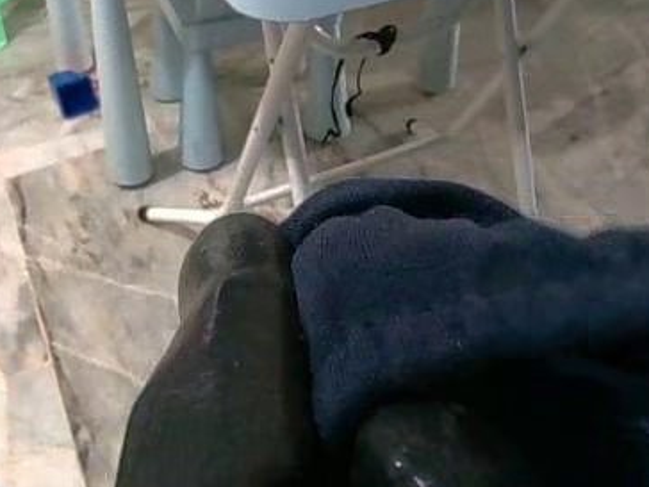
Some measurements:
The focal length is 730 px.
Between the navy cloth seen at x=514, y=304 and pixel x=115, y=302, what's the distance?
41.1 inches
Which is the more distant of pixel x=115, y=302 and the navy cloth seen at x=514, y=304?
pixel x=115, y=302
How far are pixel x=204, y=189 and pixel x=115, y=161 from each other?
6.3 inches
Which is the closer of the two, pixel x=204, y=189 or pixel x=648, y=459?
pixel x=648, y=459
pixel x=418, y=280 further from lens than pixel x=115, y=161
no
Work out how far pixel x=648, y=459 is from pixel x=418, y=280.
1.5 inches
